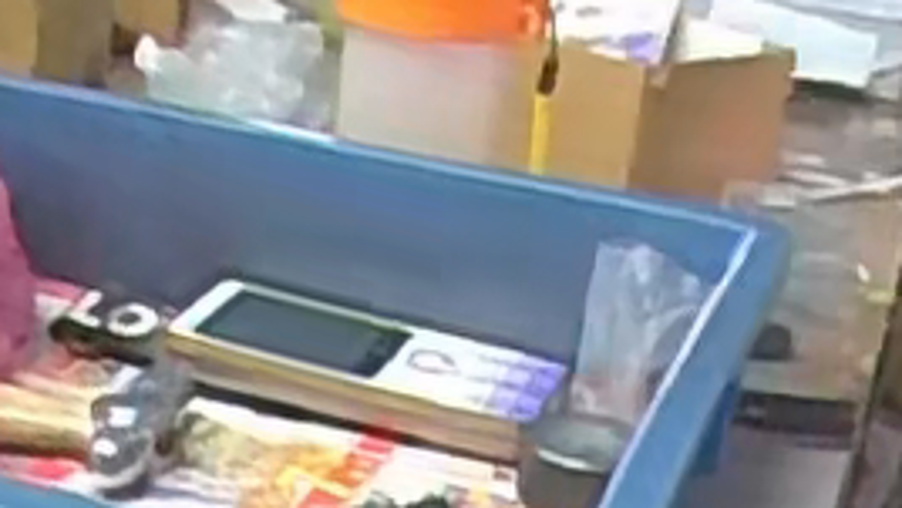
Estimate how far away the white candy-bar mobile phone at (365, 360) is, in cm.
60.7
